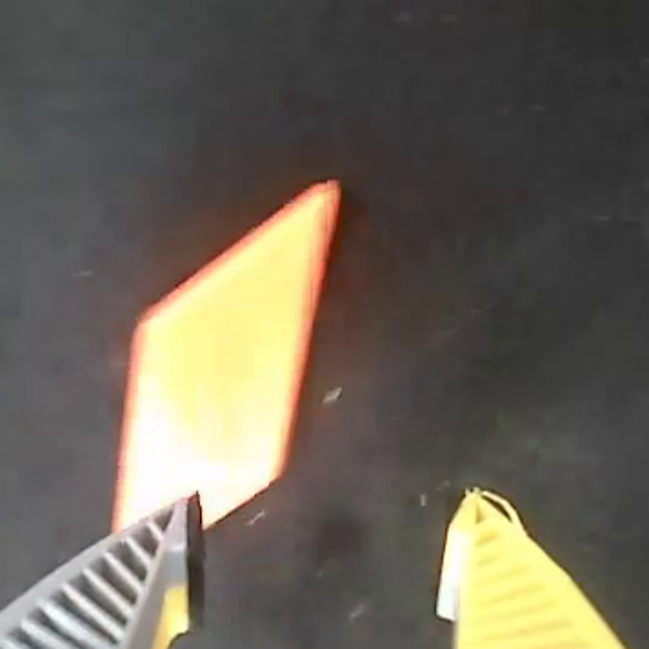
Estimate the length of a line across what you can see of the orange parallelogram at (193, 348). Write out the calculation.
Real size ≈ 3.2 cm
Edge pixels: (132, 335), (305, 372)
Apparent size = √((305 − 132)² + (372 − 335)²) = 177 px
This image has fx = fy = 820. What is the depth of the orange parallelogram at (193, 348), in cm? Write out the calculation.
Depth = focal length × real size / apparent size = 820 × 3.2 / 177 = 14.8 cm
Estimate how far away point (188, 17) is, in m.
0.126
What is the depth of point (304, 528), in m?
0.160
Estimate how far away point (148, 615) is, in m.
0.105
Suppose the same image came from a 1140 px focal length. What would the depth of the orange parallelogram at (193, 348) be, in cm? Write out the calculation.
Depth = focal length × real size / apparent size = 1140 × 3.2 / 177 = 20.6 cm
